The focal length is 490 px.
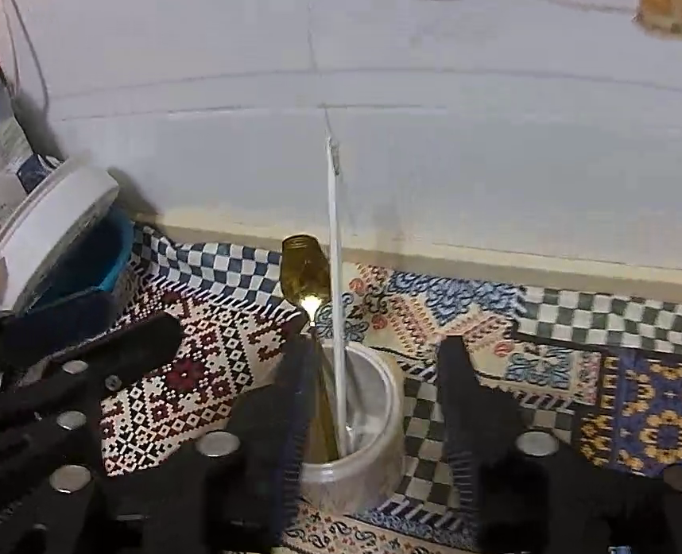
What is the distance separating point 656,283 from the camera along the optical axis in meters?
0.339

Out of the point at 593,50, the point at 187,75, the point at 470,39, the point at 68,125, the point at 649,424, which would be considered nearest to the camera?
the point at 593,50

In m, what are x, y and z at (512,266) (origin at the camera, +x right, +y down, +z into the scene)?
(0.139, -0.007, 0.384)

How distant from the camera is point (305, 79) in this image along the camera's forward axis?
34.1cm

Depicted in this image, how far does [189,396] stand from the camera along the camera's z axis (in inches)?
15.81

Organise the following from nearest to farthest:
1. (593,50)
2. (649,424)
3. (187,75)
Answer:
(593,50)
(649,424)
(187,75)

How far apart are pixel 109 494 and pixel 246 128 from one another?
36.5cm

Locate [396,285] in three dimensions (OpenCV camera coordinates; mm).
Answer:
(47, 8, 422)

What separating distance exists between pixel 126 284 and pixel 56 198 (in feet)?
0.487

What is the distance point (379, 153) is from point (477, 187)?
0.261 feet

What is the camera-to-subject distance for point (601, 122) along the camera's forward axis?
0.919 feet

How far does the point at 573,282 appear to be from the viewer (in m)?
0.370

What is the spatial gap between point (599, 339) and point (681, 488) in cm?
32.8

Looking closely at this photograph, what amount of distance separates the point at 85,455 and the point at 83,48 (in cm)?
43.1

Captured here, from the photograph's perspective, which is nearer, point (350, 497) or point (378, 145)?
point (350, 497)

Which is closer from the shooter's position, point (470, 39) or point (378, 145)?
point (470, 39)

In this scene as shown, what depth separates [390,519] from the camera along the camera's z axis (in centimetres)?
30.2

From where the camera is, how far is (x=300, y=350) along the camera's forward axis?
0.126 meters

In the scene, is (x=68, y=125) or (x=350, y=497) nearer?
(x=350, y=497)

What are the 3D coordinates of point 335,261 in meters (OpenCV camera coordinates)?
(-0.003, -0.009, 0.282)

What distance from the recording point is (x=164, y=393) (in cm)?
41.0

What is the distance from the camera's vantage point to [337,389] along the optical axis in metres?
0.294

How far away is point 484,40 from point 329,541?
0.342 meters
